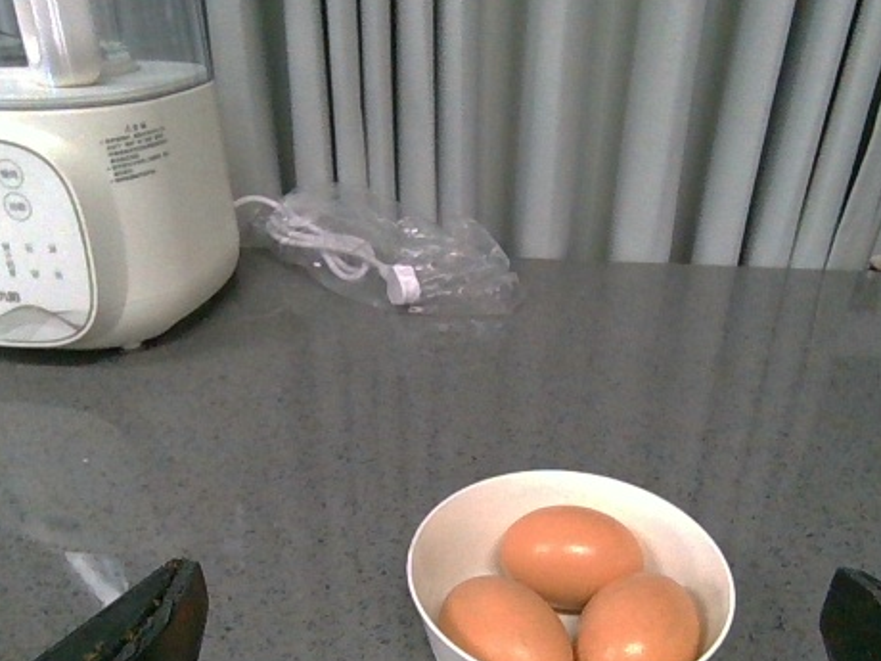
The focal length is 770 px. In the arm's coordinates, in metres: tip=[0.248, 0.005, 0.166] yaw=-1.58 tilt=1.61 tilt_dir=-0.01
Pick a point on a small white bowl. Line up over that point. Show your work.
Small white bowl: pixel (452, 550)
Where the gripper would land: below the image
Error right in the image ≈ -0.008 m
Error up in the image ≈ 0.169 m
Image right, in the arm's axes = (cos(yaw), sin(yaw)) = (cos(-1.58), sin(-1.58)) = (-0.009, -1.000)
Image up, in the arm's axes = (-sin(yaw), cos(yaw)) = (1.000, -0.009)
Move = error right × image right + error up × image up = -0.008 × (-0.009, -1.000) + 0.169 × (1.000, -0.009) = (0.169, 0.006) m
New position = tip + move = (0.248, 0.005) + (0.169, 0.006) = (0.417, 0.011) m
Length of the move = √(0.169² + 0.006²) = 0.169 m
Lined up already (within 0.02 m)? 0.169 ≥ 0.02, so no
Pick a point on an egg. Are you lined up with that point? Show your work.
Egg: pixel (491, 617)
Where the gripper would land: below the image
Error right in the image ≈ 0.005 m
Error up in the image ≈ 0.125 m
Image right, in the arm's axes = (cos(yaw), sin(yaw)) = (cos(-1.58), sin(-1.58)) = (-0.009, -1.000)
Image up, in the arm's axes = (-sin(yaw), cos(yaw)) = (1.000, -0.009)
Move = error right × image right + error up × image up = 0.005 × (-0.009, -1.000) + 0.125 × (1.000, -0.009) = (0.125, -0.006) m
New position = tip + move = (0.248, 0.005) + (0.125, -0.006) = (0.373, -0.001) m
Length of the move = √(0.125² + (-0.006)²) = 0.125 m
Lined up (within 0.02 m)? 0.125 ≥ 0.02, so no
